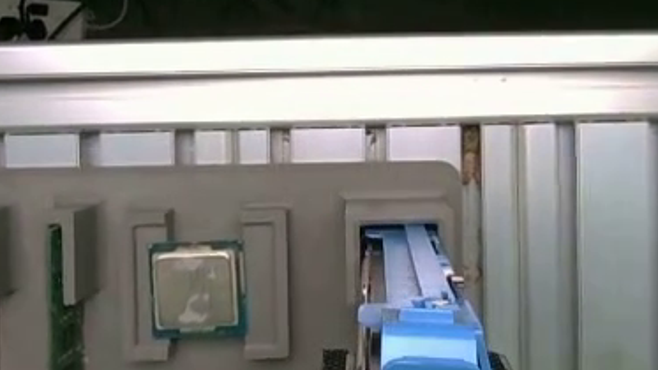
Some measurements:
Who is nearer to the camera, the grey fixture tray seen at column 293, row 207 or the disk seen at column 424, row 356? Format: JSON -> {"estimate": "disk"}
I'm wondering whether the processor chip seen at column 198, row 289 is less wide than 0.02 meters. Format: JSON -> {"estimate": false}
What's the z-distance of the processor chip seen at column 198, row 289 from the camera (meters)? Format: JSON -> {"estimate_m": 0.271}
